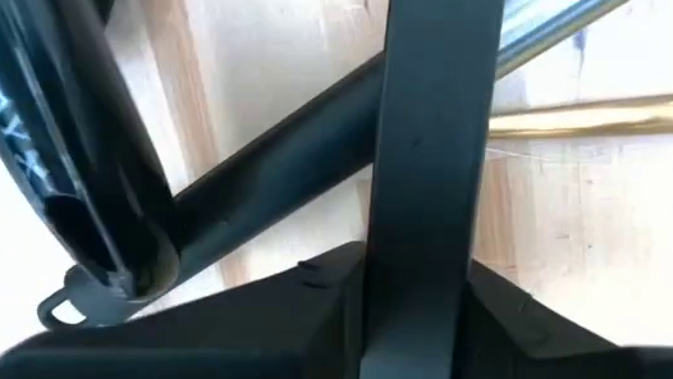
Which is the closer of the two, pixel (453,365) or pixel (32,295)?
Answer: Pixel (453,365).
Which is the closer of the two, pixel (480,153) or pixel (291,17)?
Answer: Pixel (480,153).
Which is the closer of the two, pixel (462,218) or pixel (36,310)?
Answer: Pixel (462,218).
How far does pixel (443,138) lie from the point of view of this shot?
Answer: Roughly 7.7 cm.
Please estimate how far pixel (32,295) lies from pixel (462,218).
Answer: Roughly 12.8 cm.
